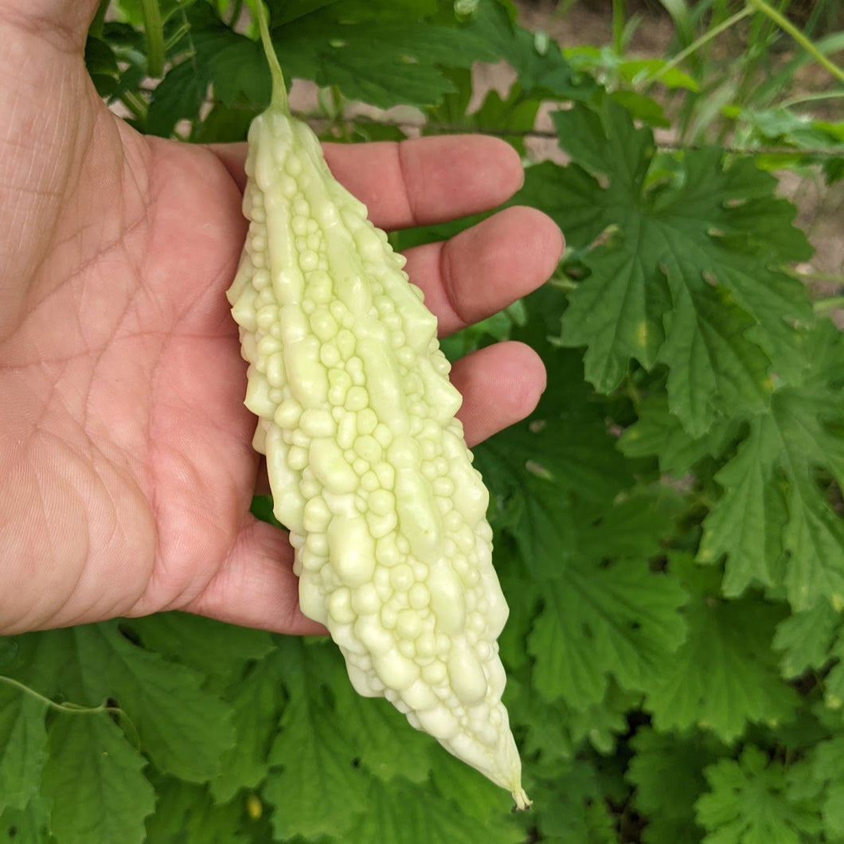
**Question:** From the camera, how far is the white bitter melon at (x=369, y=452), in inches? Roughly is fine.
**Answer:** 9 inches.

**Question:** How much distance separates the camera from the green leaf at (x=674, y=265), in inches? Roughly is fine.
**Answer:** 11 inches.

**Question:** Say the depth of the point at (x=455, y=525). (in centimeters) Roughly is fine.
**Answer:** 23 centimeters.

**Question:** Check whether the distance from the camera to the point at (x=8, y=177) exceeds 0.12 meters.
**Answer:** Yep.

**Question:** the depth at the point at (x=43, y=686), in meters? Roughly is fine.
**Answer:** 0.26 meters.

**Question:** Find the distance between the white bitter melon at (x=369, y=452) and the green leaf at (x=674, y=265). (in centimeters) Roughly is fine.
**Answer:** 9 centimeters.

